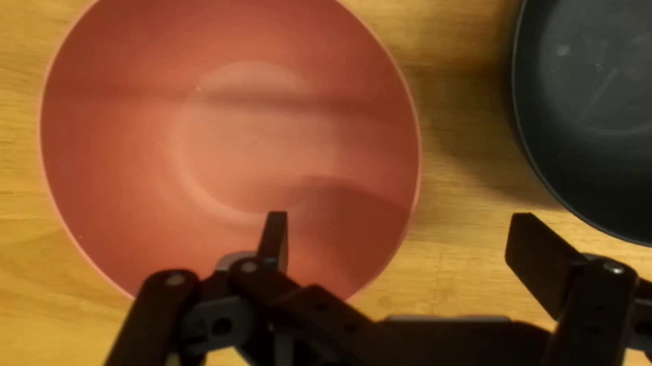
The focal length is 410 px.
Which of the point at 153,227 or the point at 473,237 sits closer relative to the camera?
the point at 153,227

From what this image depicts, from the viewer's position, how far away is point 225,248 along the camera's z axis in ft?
0.791

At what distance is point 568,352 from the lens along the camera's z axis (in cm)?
7.5

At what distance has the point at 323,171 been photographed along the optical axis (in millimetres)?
240

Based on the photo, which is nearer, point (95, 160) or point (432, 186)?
point (95, 160)

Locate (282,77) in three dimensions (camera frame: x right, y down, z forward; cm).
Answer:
(-2.4, -5.8, 22.6)

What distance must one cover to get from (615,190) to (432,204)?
91 millimetres

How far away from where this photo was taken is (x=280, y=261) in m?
0.130

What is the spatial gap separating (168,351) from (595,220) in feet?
0.591

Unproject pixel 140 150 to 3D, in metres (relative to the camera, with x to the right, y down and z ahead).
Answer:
(-0.102, -0.018, 0.226)

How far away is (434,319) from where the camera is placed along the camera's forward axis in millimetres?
98

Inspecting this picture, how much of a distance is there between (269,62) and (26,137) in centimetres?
15.7

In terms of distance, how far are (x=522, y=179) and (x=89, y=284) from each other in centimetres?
28.6

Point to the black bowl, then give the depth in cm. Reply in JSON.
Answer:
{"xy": [605, 170], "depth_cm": 21.8}

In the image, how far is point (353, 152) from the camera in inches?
8.91

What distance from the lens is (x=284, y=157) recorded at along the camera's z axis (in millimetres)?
241

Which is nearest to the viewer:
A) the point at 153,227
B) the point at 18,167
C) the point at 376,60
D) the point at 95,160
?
the point at 376,60

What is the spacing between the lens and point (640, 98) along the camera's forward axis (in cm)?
22.0
